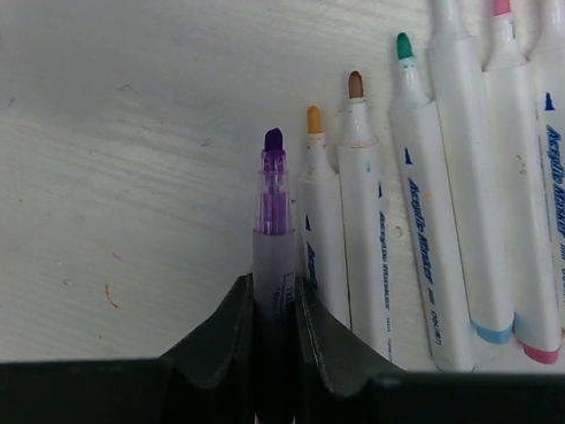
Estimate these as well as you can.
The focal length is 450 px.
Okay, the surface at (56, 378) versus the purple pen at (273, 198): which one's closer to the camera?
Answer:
The surface at (56, 378)
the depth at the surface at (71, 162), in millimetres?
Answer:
About 146 mm
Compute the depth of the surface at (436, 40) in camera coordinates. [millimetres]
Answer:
About 124 mm
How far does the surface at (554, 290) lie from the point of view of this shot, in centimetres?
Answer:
About 13.6 cm
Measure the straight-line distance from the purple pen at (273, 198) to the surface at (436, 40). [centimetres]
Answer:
About 6.2 cm
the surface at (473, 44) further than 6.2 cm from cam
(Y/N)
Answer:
Y
